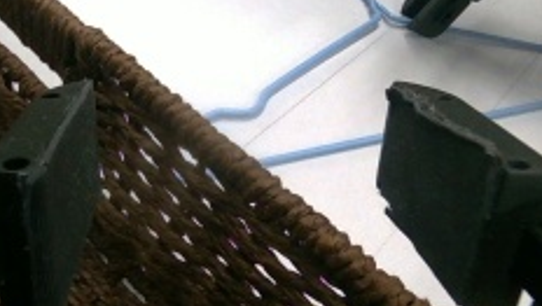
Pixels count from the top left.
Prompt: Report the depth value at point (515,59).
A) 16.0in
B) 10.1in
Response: A

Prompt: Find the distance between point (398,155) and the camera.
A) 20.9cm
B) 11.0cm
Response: B

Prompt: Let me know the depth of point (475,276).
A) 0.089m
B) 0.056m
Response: A

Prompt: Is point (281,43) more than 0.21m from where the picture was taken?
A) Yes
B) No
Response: A

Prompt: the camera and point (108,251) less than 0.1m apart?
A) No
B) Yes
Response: A

